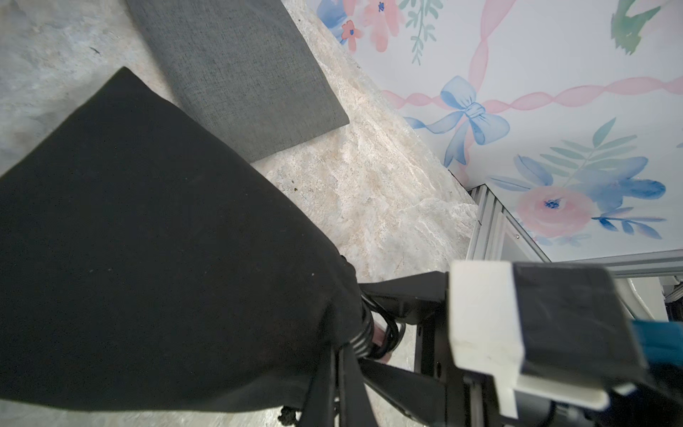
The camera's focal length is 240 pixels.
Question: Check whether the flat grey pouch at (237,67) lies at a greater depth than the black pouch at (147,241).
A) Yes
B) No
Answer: A)

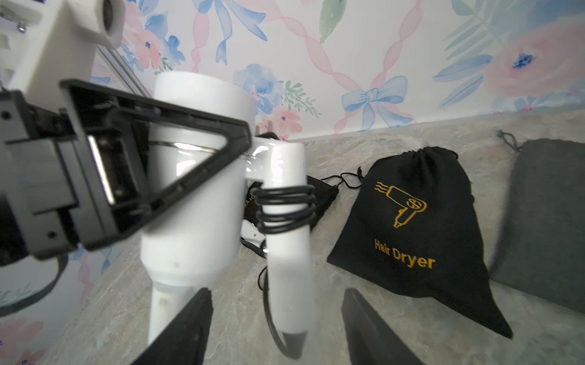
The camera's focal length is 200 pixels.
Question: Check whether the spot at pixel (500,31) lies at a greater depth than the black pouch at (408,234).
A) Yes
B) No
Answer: A)

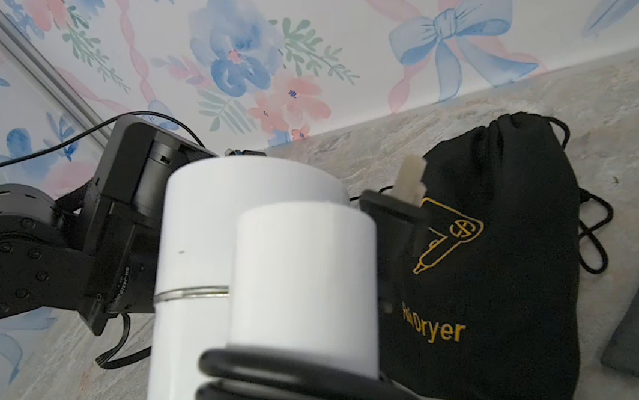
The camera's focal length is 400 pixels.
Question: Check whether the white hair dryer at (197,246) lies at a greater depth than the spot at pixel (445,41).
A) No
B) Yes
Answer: A)

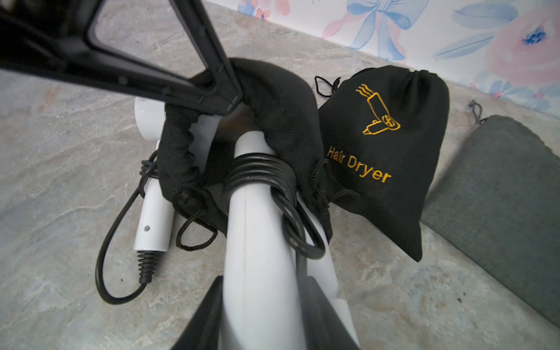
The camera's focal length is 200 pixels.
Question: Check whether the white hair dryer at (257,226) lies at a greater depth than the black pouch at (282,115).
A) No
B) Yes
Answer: A)

